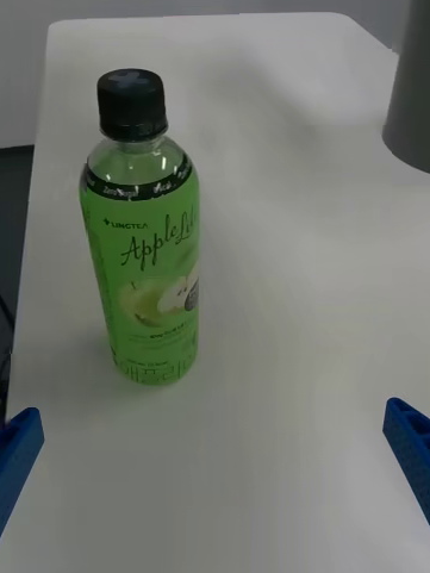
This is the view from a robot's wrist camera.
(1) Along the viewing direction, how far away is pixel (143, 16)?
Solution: 166.1 centimetres.
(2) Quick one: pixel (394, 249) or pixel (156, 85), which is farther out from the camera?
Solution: That would be pixel (394, 249).
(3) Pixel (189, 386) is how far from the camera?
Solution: Looks like 33.3 centimetres.
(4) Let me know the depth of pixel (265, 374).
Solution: Approximately 34.5 centimetres.
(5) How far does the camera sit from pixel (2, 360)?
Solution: The depth is 126.3 centimetres.
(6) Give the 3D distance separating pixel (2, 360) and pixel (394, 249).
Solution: Best guess: 112.7 centimetres.
